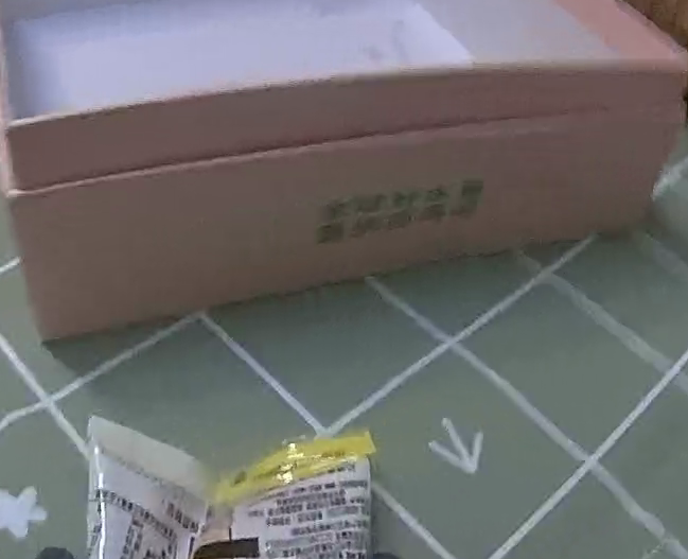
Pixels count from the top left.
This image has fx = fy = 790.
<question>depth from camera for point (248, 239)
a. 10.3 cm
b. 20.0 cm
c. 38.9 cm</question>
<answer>b.</answer>
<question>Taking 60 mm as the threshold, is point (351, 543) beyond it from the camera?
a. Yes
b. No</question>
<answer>a.</answer>
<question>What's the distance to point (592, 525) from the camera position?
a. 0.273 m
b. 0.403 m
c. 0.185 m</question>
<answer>c.</answer>
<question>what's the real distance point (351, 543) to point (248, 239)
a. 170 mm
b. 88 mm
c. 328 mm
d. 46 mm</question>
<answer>b.</answer>
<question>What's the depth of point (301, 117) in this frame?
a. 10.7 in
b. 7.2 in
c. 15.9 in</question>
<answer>b.</answer>
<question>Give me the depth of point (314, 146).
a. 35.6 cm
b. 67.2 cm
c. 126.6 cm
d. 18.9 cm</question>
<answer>d.</answer>
